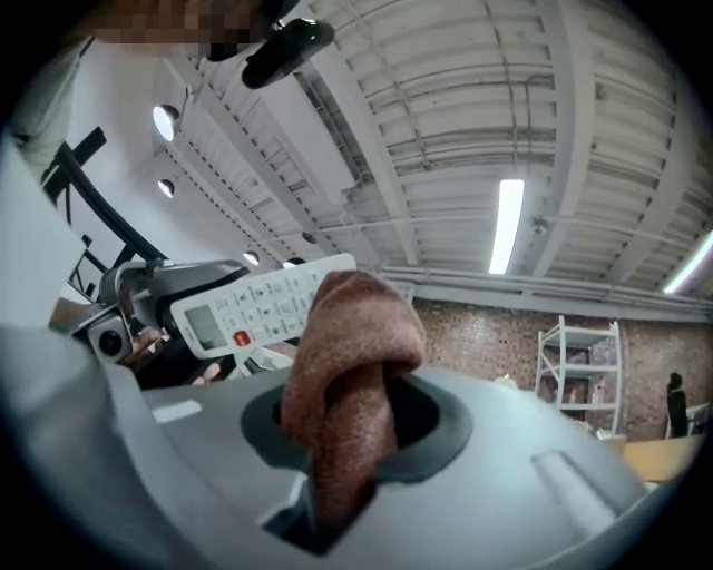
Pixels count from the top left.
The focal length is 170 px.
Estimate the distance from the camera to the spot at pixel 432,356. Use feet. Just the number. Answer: 7.3
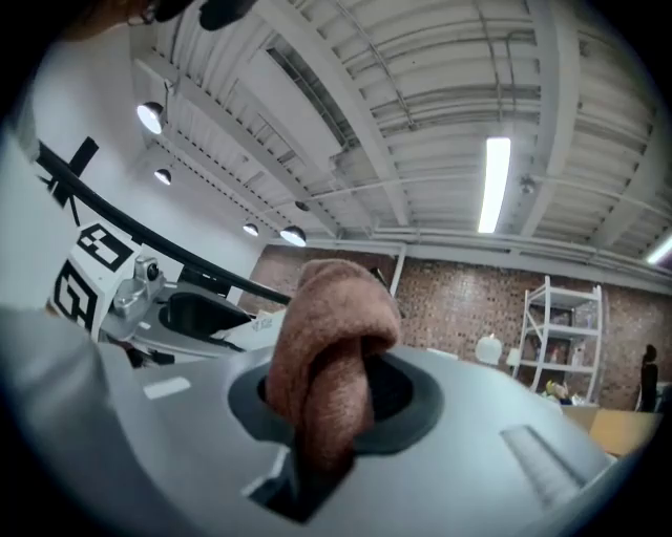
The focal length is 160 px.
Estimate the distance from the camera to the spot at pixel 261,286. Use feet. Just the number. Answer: 3.5
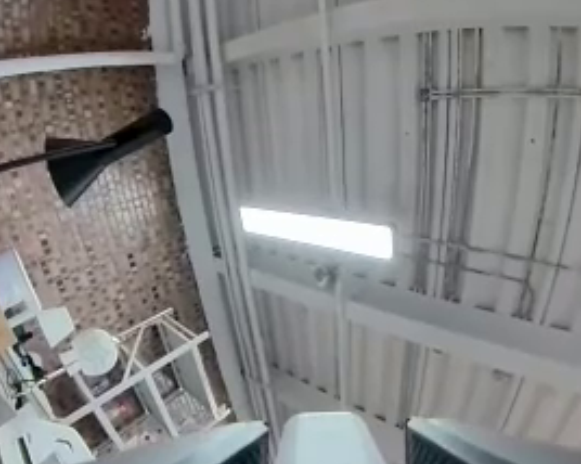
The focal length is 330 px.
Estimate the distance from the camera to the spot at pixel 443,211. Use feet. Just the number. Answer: 6.5
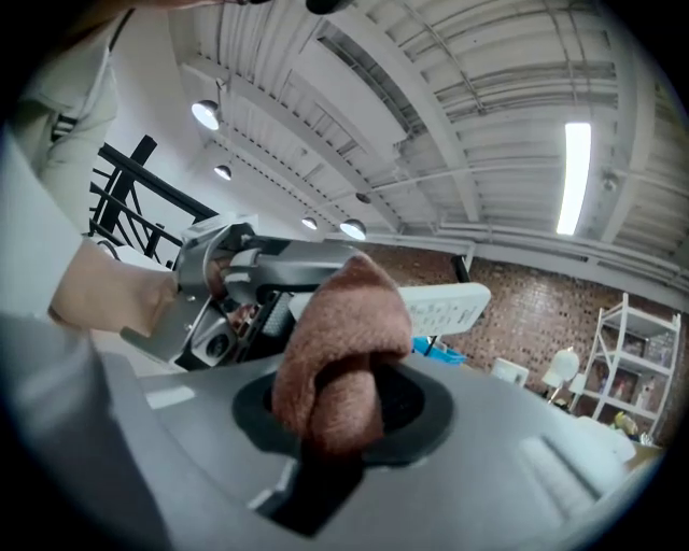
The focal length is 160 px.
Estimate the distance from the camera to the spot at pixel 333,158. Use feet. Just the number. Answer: 8.7
